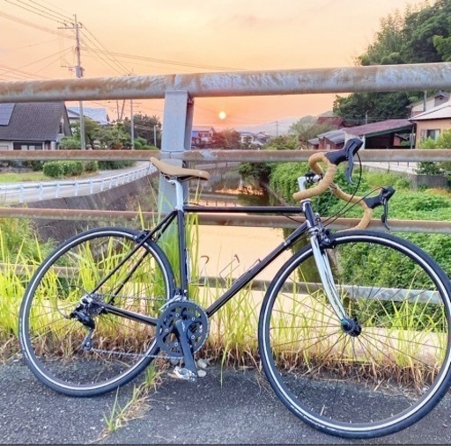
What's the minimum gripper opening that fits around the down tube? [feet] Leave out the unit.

0.1

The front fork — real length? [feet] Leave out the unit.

1.5

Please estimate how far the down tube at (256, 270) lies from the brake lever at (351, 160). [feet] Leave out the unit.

1.7

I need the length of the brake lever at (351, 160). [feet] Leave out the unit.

0.5

